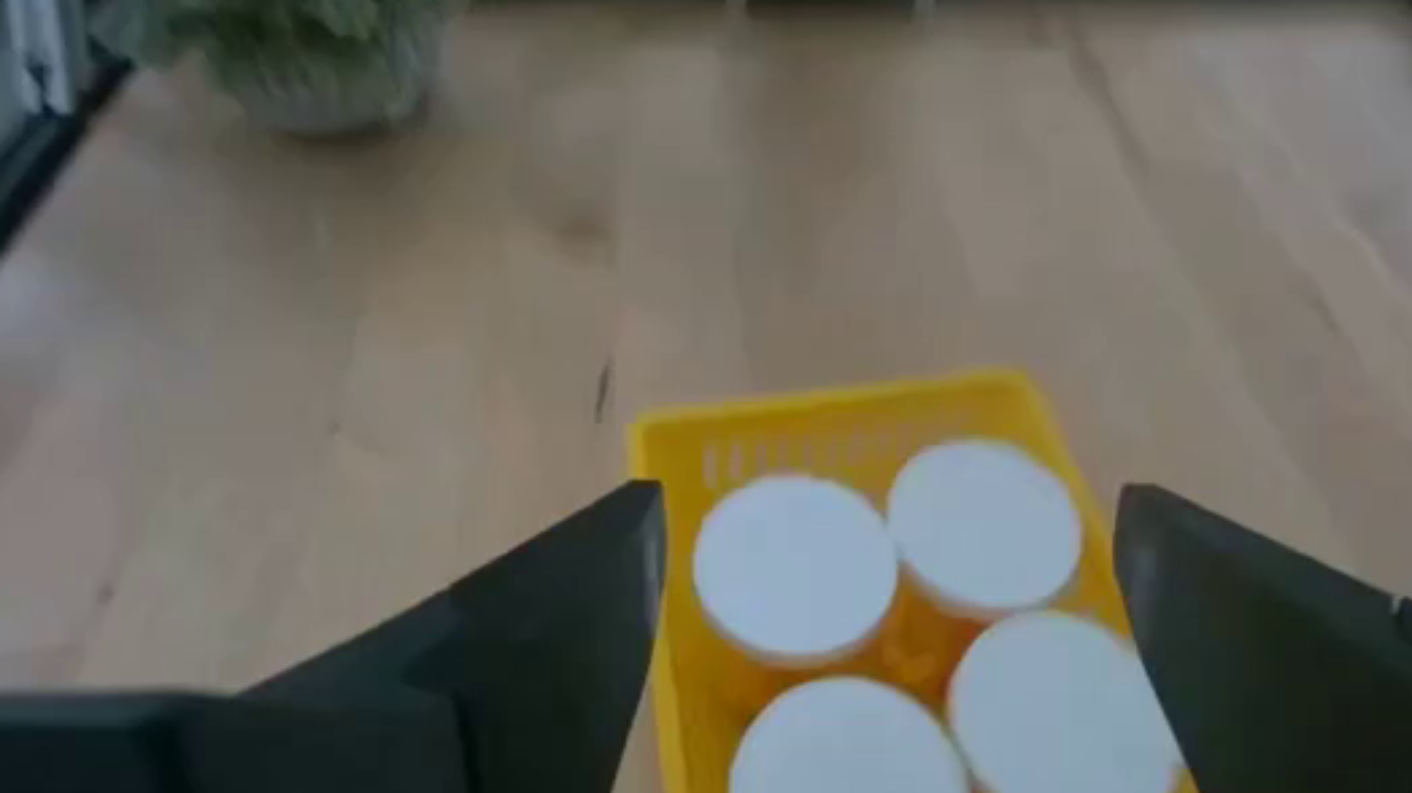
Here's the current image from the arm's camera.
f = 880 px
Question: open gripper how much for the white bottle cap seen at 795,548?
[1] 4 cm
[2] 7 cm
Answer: 1

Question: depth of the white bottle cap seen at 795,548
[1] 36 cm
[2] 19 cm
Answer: 2

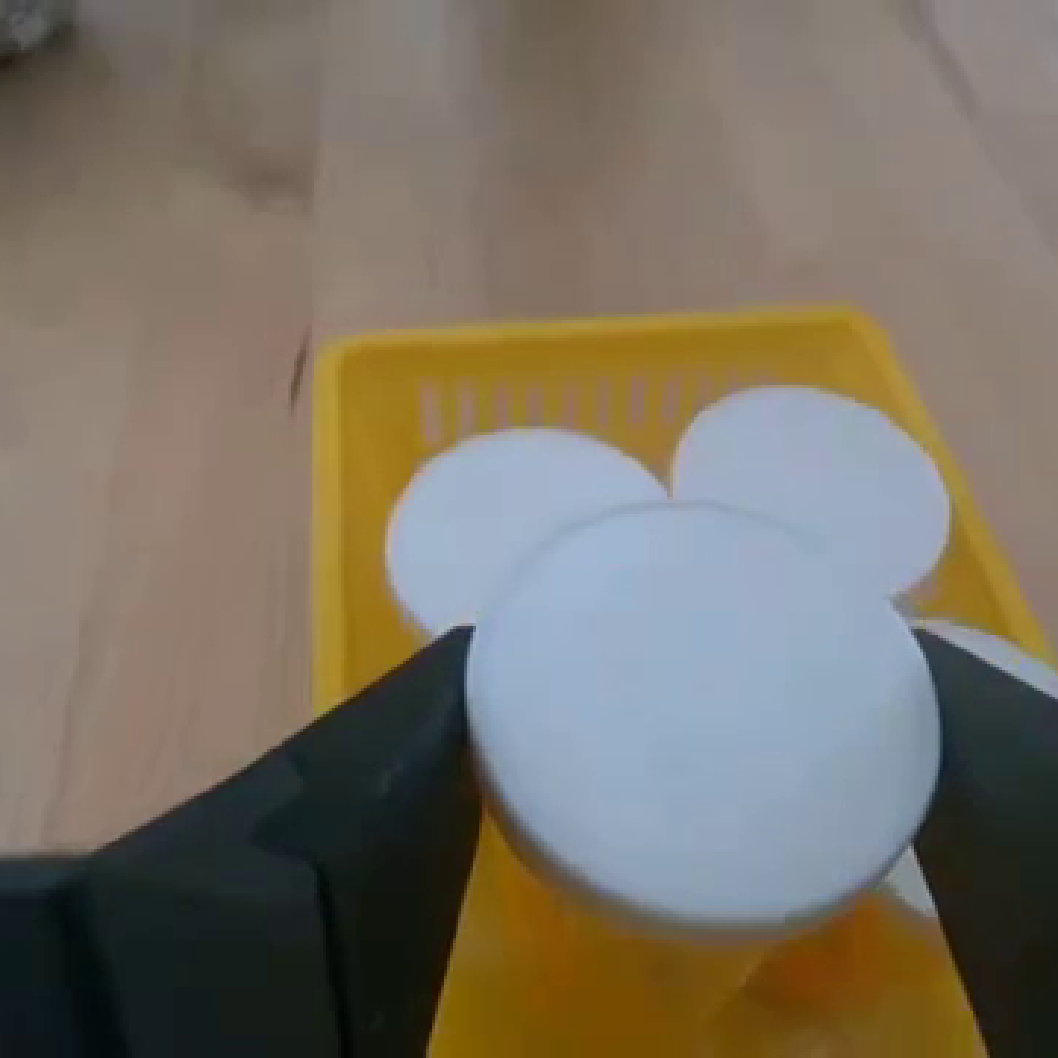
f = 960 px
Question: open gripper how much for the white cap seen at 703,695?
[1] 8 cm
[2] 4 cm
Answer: 2

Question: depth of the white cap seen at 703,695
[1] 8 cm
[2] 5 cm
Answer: 1

